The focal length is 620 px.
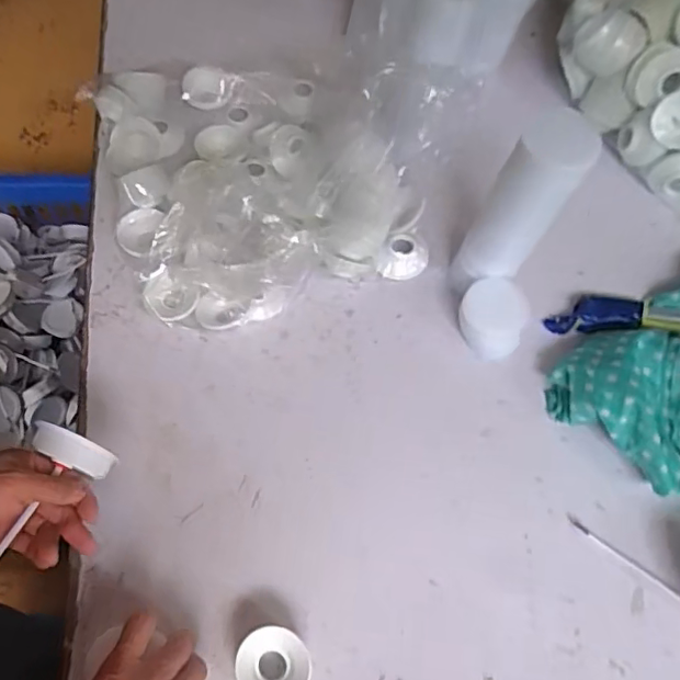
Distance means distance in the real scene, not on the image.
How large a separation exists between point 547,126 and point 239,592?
57.4 cm

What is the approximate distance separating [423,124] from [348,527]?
38.6cm

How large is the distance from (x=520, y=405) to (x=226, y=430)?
28.5 cm

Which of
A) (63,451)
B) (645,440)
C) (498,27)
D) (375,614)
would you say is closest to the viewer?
(63,451)

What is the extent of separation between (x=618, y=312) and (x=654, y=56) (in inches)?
10.90

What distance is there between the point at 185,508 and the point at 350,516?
5.88 inches

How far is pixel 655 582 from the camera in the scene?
56.7 centimetres

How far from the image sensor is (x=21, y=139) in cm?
172.5

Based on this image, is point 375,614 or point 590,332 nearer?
point 375,614

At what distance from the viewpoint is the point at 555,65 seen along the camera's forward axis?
2.841 feet

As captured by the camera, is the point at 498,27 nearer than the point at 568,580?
No

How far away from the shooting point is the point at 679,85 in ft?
2.35

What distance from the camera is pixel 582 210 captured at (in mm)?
835

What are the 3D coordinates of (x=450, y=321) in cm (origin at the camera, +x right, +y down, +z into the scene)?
(10.4, -1.5, 64.8)

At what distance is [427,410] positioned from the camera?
0.61 metres

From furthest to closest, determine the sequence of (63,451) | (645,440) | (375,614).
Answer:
1. (645,440)
2. (375,614)
3. (63,451)

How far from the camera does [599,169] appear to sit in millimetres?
808

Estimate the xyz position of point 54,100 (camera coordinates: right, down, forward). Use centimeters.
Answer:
(-87.2, -71.6, 179.8)

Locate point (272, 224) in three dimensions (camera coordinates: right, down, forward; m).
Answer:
(-0.066, -0.101, 0.557)

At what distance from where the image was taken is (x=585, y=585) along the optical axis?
1.835 feet

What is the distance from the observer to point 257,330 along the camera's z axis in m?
0.62

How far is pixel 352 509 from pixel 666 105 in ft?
1.77
